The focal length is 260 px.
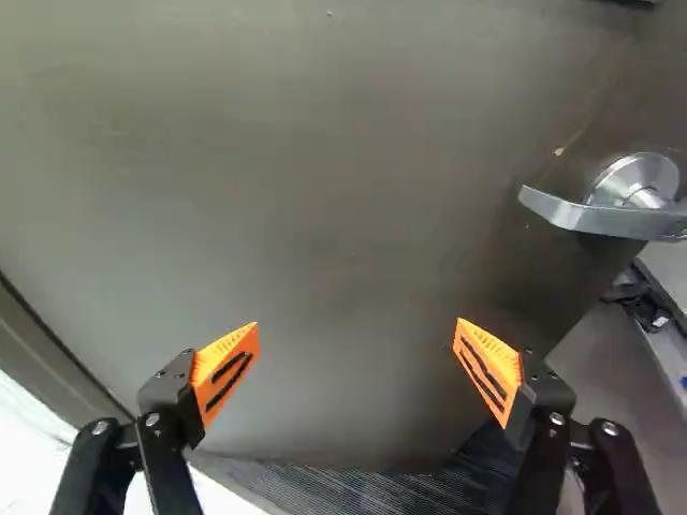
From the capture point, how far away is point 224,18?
0.191m

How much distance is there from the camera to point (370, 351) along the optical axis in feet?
1.424

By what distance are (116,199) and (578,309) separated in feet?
1.967

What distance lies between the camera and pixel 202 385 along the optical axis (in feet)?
0.402

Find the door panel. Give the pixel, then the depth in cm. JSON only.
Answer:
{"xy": [344, 215], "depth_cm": 28.4}

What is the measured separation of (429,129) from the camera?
23.1 cm

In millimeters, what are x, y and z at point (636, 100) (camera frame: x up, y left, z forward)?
(145, -245, 210)

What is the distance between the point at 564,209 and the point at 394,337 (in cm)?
27.4

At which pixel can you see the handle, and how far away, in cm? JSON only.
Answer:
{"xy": [627, 209], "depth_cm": 21.0}

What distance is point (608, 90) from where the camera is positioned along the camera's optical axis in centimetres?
20.7

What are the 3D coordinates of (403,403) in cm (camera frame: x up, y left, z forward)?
(-28.6, -10.8, 54.3)

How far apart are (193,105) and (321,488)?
0.998 m

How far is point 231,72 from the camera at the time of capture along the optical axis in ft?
0.692

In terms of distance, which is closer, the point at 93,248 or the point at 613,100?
the point at 613,100

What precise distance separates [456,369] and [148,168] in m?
0.526

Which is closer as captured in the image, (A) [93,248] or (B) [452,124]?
(B) [452,124]

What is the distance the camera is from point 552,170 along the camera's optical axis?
0.248 m

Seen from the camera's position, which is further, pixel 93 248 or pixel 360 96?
pixel 93 248

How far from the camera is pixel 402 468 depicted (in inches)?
31.64
